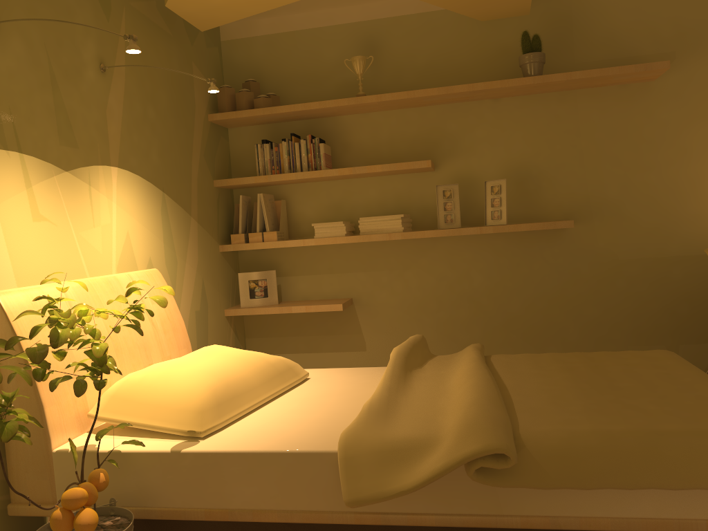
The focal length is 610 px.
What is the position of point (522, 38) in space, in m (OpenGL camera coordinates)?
(0.95, 1.28, -3.45)

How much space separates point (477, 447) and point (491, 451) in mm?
38

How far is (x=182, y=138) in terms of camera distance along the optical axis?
134 inches

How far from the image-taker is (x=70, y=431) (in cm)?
203

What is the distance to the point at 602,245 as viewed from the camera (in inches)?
143

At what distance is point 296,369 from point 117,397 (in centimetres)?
74

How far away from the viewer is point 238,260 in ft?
13.3

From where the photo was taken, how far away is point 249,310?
377 centimetres

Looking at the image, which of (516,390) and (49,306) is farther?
(516,390)

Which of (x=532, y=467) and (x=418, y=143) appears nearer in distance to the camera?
(x=532, y=467)

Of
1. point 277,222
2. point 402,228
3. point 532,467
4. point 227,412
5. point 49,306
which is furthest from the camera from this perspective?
point 277,222

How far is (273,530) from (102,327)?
3.24 ft

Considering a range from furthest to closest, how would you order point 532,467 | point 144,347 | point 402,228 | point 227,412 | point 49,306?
point 402,228 → point 144,347 → point 227,412 → point 49,306 → point 532,467

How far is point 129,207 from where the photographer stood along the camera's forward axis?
2828 mm

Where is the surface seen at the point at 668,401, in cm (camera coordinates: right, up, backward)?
(95, -41, -184)

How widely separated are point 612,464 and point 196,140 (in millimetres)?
2832

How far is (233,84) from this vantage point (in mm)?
4006

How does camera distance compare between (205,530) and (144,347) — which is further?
(144,347)

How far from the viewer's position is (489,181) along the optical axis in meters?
3.57

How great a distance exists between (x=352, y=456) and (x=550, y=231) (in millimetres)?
2429

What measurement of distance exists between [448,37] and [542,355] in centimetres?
210

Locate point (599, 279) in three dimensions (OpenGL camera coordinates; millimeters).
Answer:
(1457, -84, -3645)

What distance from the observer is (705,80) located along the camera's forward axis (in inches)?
136
